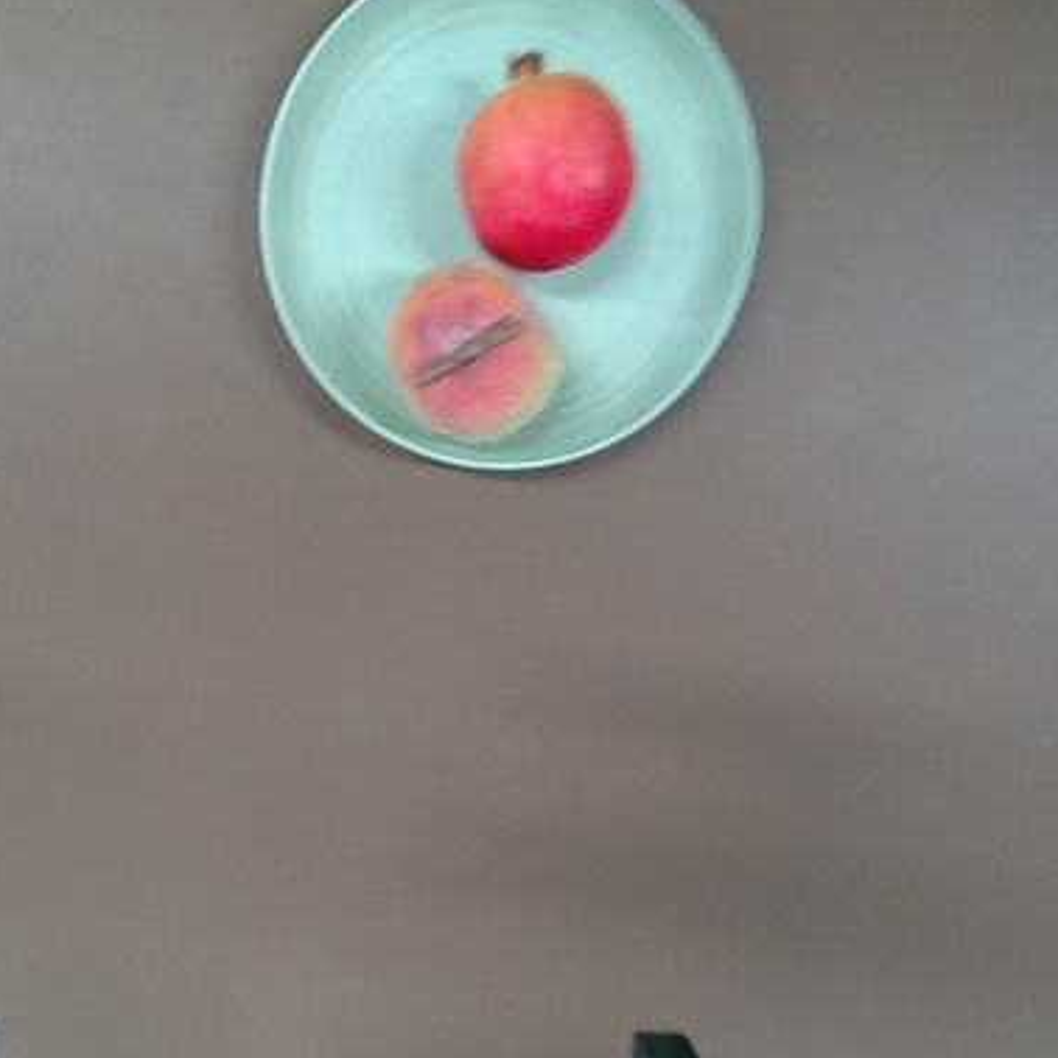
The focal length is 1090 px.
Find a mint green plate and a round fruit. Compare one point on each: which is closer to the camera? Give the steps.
Mint green plate: pixel (365, 211), depth ≈ 50.9 cm
Round fruit: pixel (544, 166), depth ≈ 44.7 cm
Depths: 44.7 < 50.9
Answer: round fruit
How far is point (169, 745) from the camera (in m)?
0.584
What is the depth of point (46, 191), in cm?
51.2
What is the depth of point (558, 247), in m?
0.468
